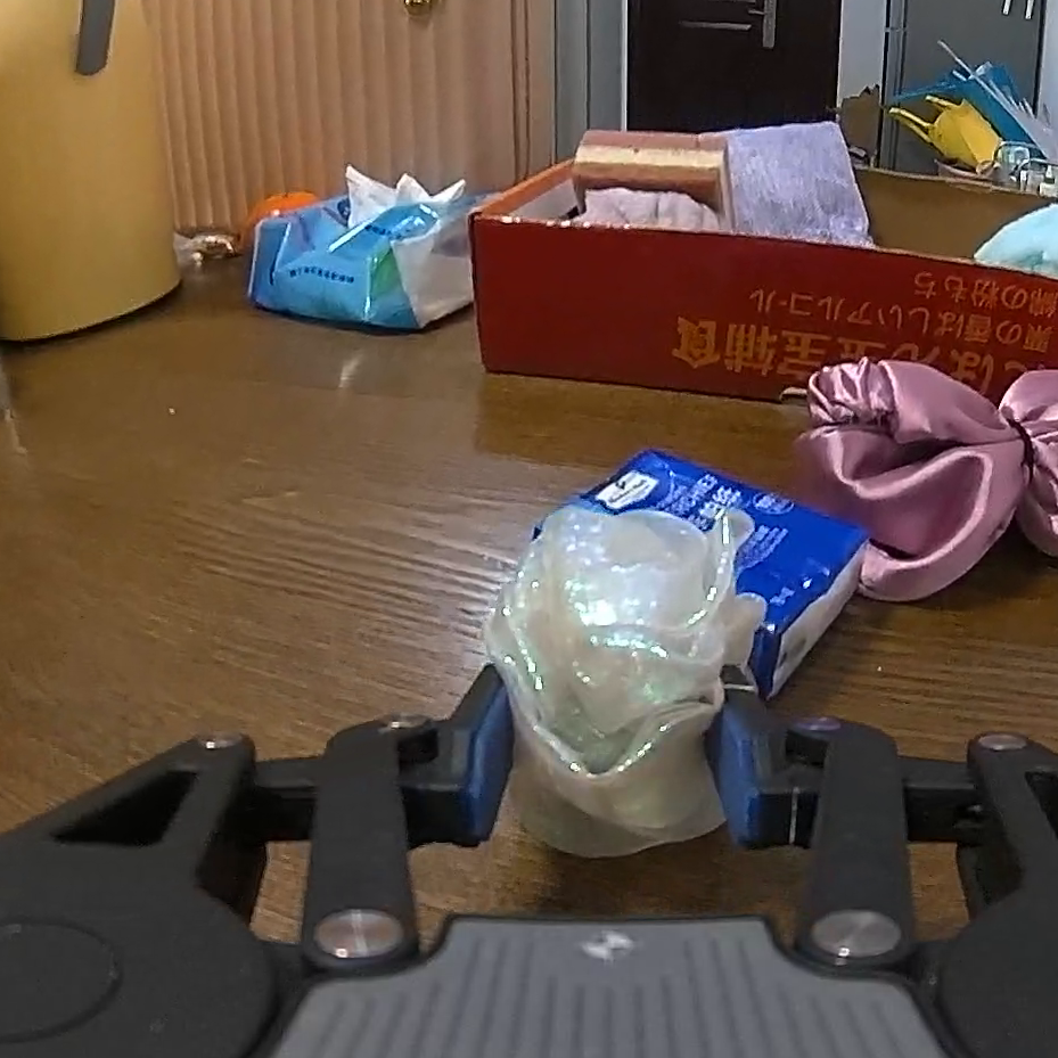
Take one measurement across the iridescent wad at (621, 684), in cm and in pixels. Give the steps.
Actual size ≈ 5.5 cm
Edges: (619, 856), (624, 515)
Size in the image = √((624 − 619)² + (856 − 515)²) = 341 px
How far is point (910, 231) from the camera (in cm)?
49.4
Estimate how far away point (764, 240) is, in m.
0.308
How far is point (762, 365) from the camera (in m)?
0.335
